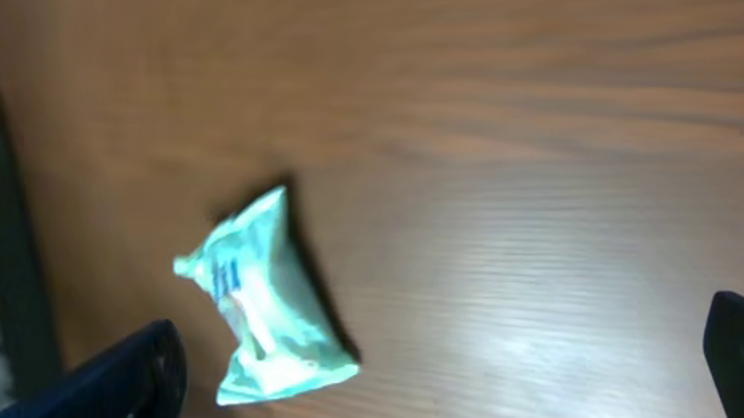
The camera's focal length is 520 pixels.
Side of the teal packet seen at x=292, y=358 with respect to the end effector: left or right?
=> Hmm, left.
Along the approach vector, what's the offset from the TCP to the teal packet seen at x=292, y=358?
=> 14.8 centimetres more.
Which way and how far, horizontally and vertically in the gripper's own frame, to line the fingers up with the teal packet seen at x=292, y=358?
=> It's 7.8 centimetres to the left and 15.2 centimetres down in the gripper's frame.
